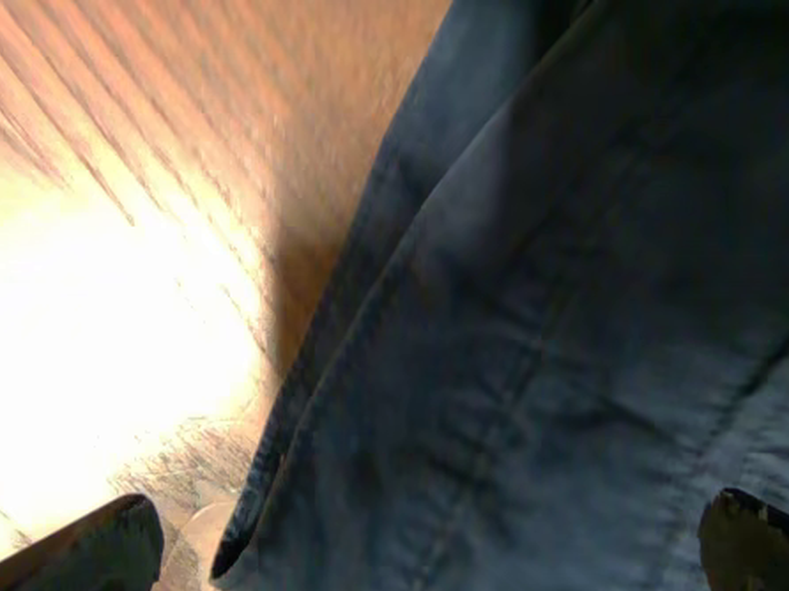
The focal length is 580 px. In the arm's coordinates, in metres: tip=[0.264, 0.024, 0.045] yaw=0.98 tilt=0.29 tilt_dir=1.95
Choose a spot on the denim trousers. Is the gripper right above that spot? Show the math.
Denim trousers: at (658, 307)
Spot straight below the gripper: (391, 398)
Error right in the image ≈ 0.075 m
Error up in the image ≈ 0.024 m
Image right, in the arm's axes = (cos(yaw), sin(yaw)) = (cos(0.98), sin(0.98)) = (0.557, 0.830)
Image up, in the arm's axes = (-sin(yaw), cos(yaw)) = (-0.830, 0.557)
Move = error right * image right + error up * image up = 0.075 * (0.557, 0.830) + 0.024 * (-0.830, 0.557) = (0.022, 0.076) m
Target = tip + move = (0.264, 0.024) + (0.022, 0.076) = (0.286, 0.100) m
Distance to move = sqrt(0.022^2 + 0.076^2) = 0.079 m
Lined up (within 0.02 m)? 0.079 >= 0.02, so no
